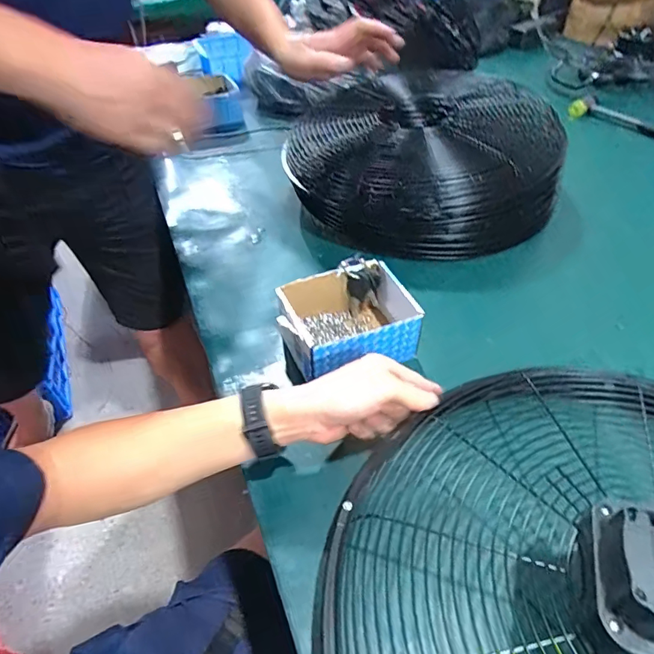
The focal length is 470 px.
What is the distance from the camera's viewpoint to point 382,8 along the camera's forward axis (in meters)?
0.985

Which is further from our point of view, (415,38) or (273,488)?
(415,38)

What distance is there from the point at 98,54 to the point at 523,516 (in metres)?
0.562

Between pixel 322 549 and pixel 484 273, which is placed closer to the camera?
pixel 322 549

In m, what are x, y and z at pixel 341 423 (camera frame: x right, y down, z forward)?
(0.012, 0.081, 0.394)

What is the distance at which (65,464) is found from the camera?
0.384m

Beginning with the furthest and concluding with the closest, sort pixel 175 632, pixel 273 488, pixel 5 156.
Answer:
pixel 5 156, pixel 175 632, pixel 273 488

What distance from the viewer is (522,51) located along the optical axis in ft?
3.781

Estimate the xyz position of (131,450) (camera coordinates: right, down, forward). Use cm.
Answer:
(-16.3, 10.3, 39.1)

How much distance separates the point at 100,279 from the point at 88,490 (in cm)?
60.6

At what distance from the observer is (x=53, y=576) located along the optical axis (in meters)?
1.051

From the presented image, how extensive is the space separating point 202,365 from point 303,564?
775mm

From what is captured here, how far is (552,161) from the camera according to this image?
2.123ft

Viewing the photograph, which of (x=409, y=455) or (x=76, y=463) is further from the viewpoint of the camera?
(x=409, y=455)

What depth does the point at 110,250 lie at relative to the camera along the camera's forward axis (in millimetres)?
839

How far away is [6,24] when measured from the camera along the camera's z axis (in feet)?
1.245

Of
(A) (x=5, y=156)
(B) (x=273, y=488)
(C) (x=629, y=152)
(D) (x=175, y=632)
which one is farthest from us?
(C) (x=629, y=152)

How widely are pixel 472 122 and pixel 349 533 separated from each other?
0.609 m

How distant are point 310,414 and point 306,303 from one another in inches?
7.56

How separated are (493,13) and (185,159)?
3.143 feet

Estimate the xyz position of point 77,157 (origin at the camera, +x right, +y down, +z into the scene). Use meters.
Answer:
(-0.356, -0.242, 0.666)

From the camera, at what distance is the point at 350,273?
0.541 metres

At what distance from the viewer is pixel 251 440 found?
0.393 meters
